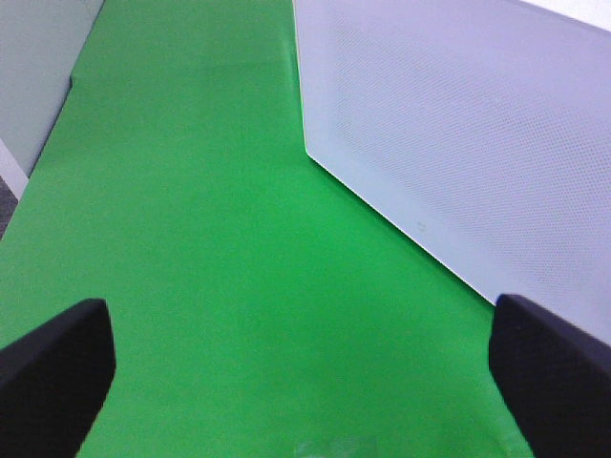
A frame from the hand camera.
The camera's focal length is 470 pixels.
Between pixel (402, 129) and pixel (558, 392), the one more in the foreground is pixel (558, 392).
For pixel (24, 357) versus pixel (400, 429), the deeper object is pixel (400, 429).
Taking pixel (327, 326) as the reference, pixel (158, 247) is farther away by 3.1 inches.
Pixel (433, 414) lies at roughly 13.9 inches from the camera.
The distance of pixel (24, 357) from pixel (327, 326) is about 13.3 inches.
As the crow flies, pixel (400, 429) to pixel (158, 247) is 11.3 inches.
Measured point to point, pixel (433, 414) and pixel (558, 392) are 11.3 inches apart.
